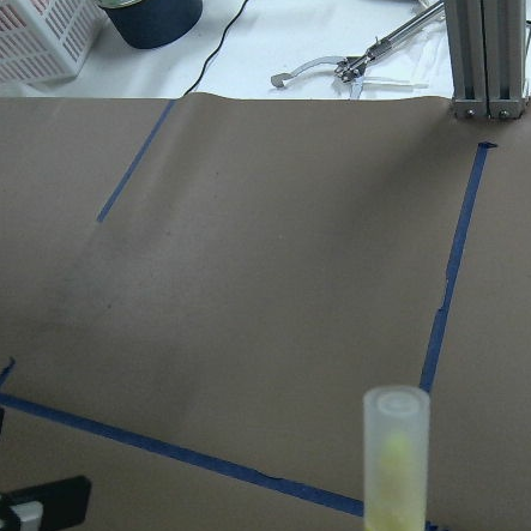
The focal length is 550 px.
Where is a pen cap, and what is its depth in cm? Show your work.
Position in the image: (397, 410)
Endpoints: (364, 475), (425, 474)
Size in pixels = sqrt((425 - 364)^2 + (475 - 474)^2) = 61 px
True size ≈ 1.6 cm
Depth = focal length * true size / size in pixels = 550 * 1.6 / 61 = 14.4 cm
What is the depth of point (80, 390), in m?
0.50
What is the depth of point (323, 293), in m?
0.48
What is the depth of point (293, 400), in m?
0.44
